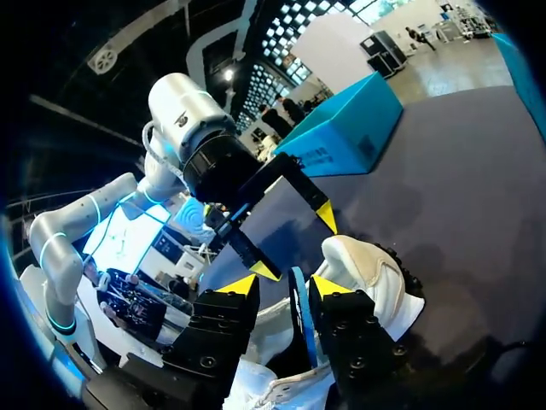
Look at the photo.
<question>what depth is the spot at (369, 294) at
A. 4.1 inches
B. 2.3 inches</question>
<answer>A</answer>
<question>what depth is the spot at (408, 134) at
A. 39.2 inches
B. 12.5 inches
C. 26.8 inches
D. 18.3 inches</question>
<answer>B</answer>
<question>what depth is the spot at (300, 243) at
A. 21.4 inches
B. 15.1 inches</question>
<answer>B</answer>
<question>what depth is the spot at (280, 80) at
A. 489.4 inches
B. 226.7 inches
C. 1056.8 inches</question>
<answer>B</answer>
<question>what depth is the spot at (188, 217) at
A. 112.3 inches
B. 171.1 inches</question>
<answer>A</answer>
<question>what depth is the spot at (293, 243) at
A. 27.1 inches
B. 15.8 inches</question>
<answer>B</answer>
